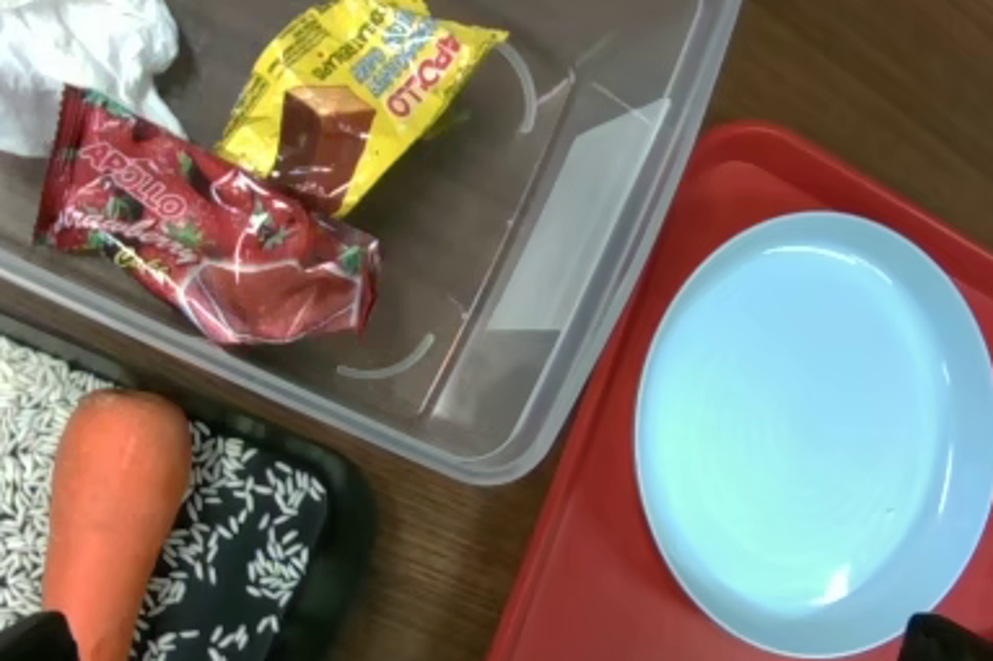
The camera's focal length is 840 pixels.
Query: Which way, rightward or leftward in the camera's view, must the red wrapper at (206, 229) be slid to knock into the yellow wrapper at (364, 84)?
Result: rightward
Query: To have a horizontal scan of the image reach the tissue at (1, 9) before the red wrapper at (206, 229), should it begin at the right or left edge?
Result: left
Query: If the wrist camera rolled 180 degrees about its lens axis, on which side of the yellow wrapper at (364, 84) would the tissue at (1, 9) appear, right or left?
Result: right
